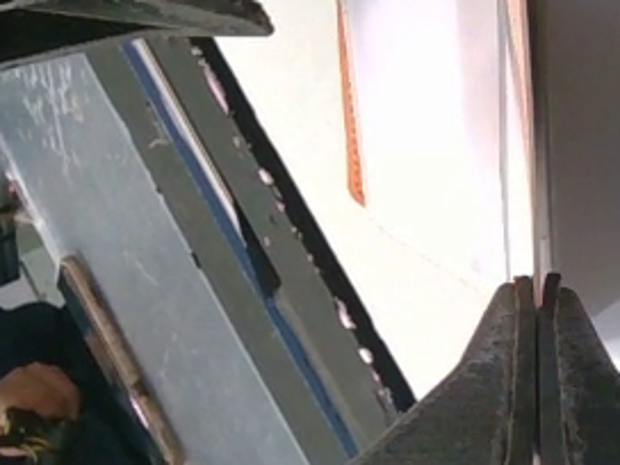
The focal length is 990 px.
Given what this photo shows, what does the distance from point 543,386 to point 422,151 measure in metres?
0.11

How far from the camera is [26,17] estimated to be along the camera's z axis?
0.766 feet

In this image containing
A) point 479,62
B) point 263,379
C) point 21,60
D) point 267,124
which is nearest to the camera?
point 479,62

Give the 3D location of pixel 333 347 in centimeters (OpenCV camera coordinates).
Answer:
(1.0, 3.9, 34.7)

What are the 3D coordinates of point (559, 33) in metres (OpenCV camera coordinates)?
(0.038, -0.030, 0.145)

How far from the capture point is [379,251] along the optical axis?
0.924ft

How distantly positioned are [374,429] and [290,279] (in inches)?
2.35

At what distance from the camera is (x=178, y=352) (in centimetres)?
56.8

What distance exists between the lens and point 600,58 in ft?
0.46

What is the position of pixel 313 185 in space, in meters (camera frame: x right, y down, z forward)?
(0.002, -0.014, 0.304)

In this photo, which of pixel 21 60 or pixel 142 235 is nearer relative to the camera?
pixel 21 60

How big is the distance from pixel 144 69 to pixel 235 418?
7.74 inches

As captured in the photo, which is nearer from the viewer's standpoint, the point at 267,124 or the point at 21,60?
the point at 21,60

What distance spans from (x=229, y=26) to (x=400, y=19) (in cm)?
4.1

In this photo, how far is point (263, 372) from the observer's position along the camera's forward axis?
427 millimetres

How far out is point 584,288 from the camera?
0.16 m

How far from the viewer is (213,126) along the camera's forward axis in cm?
35.8

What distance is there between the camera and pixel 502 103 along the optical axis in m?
0.17

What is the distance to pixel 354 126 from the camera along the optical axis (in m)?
0.24

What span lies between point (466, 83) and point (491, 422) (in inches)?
3.99

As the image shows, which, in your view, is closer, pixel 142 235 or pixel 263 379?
pixel 263 379

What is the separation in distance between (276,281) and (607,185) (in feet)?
0.75

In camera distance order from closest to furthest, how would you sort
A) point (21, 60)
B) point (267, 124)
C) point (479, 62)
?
1. point (479, 62)
2. point (21, 60)
3. point (267, 124)
